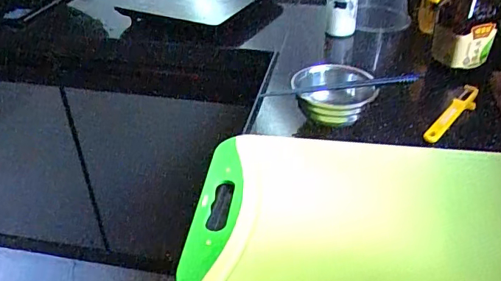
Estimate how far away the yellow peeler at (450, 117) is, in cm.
72.3
